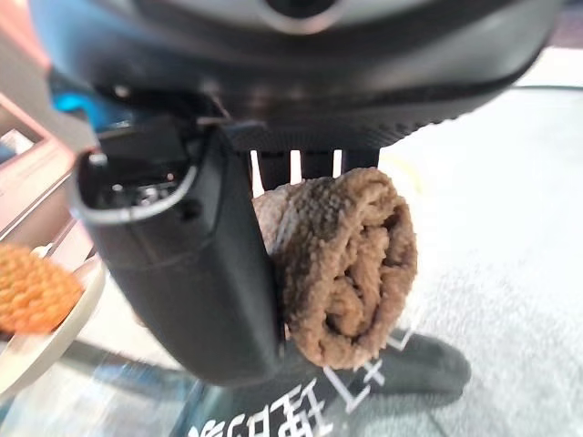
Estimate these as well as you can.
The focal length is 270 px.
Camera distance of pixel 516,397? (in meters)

It's 0.11 meters away.

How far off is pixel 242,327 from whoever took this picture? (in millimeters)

Looks like 66 millimeters.

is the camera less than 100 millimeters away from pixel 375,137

yes

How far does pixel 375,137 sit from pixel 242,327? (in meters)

~0.06 meters

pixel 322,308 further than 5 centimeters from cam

yes

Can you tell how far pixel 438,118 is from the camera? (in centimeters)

Pixel 438,118 sits about 6 centimeters away.

